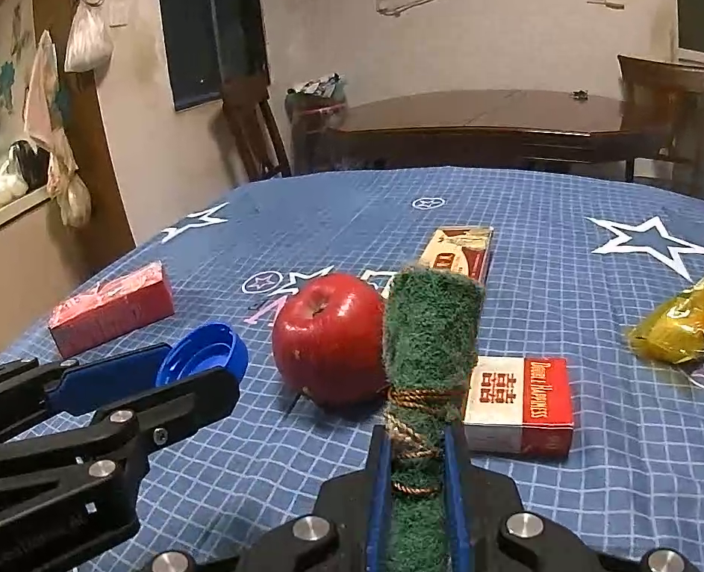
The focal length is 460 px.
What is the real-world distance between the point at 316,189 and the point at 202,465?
1.677 ft

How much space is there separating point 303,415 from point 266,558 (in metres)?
0.21

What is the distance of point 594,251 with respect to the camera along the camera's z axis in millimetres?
401

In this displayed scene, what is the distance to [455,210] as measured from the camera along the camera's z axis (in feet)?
1.75

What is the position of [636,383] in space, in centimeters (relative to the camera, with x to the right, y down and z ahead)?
(17.5, 5.8, 24.0)

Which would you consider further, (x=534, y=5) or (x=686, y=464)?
(x=534, y=5)

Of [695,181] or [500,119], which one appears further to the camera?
[695,181]

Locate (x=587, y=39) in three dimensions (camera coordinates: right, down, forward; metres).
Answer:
(0.999, -1.148, 1.657)

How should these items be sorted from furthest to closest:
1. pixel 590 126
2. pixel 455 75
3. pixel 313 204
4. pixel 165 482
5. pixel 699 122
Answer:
pixel 455 75 > pixel 699 122 > pixel 590 126 > pixel 313 204 > pixel 165 482

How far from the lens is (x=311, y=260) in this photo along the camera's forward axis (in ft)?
1.54

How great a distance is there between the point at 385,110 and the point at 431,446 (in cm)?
155.3

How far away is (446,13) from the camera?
1890 mm

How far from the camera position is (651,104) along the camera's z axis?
1.55 metres

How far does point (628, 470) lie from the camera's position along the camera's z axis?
0.19m

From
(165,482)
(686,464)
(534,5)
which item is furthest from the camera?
(534,5)

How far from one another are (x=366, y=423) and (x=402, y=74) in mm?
2209

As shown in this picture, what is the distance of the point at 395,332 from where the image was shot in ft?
0.40

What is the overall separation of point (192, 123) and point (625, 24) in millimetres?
1907

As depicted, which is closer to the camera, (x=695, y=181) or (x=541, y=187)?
(x=541, y=187)

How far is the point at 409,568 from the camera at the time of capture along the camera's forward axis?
102 millimetres

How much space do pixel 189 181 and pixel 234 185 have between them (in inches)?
11.55

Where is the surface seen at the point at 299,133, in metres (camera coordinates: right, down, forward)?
(-0.283, -0.784, 2.269)

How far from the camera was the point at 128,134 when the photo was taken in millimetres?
1439
